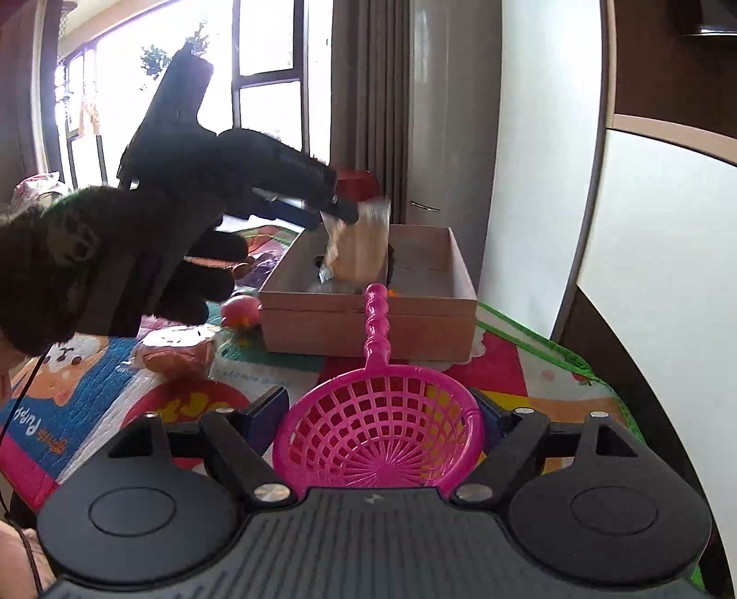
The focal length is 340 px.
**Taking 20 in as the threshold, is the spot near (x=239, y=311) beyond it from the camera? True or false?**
false

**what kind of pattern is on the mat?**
colourful patches with cartoon pictures and lettering

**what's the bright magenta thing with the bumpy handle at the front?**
a plastic strainer or scoop

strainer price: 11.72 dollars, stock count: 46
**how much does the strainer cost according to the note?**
11.72 dollars

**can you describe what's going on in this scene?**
a gloved hand on the left is using a black gripper to hold a wrapped packet over an open pale pink box. the box sits on a colourful mat with a few other items around it, and a magenta plastic strainer is in the foreground by another black gripper. there are bright windows, a curtain and white cabinet panels behind.

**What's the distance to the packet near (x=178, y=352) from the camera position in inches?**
Looks like 11.0 in.

